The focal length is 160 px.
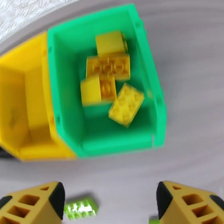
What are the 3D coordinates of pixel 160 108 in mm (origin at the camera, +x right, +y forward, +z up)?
(48, 150, 4)

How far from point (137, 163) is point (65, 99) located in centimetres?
14.1

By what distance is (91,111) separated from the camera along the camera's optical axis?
0.783ft

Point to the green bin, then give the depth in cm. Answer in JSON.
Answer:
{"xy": [114, 145], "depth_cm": 19.2}

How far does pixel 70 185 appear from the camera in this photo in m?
0.25

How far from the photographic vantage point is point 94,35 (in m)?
0.20

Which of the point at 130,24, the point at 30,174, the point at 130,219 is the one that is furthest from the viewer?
the point at 30,174

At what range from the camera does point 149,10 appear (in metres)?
0.23

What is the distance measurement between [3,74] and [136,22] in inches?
8.84

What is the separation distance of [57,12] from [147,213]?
1.428ft

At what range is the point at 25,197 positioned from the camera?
0.06 metres

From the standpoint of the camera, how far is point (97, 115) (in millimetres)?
237

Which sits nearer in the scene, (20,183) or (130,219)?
(130,219)

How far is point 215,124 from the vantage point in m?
0.20

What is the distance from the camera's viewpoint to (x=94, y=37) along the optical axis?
0.687 ft

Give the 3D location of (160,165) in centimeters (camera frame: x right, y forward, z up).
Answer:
(7.4, 22.0, -8.3)

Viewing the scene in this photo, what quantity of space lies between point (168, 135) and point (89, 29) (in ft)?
0.62

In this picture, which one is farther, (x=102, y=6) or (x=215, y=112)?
(x=102, y=6)
